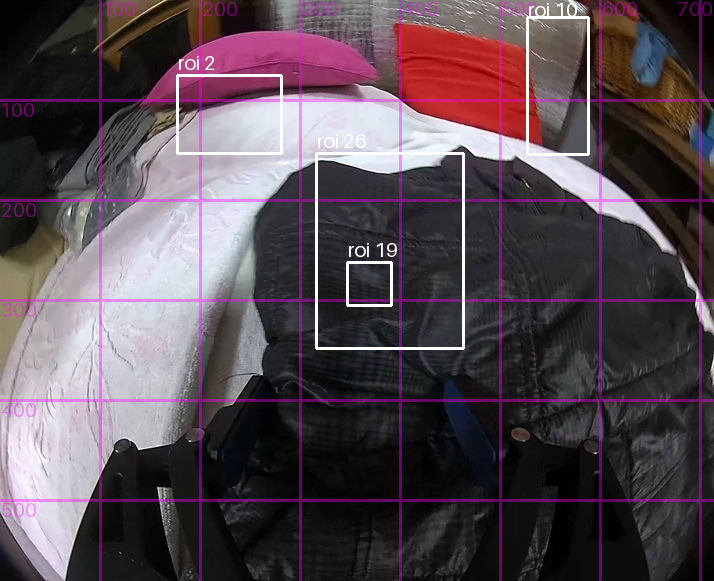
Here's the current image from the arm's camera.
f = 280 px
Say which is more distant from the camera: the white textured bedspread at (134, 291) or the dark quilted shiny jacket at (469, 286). white textured bedspread
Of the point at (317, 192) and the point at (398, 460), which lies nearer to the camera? point at (398, 460)
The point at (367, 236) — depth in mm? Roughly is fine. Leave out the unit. 135
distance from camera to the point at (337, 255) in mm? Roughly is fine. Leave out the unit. 129
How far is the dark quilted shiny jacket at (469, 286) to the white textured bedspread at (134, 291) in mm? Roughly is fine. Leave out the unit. 264
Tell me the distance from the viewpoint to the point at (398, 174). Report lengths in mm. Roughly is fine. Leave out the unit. 253
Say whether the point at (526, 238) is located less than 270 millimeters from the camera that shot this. Yes.
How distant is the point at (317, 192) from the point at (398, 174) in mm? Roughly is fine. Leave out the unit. 144
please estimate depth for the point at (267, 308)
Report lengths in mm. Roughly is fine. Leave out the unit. 124
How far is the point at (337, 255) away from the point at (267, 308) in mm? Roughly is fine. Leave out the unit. 41
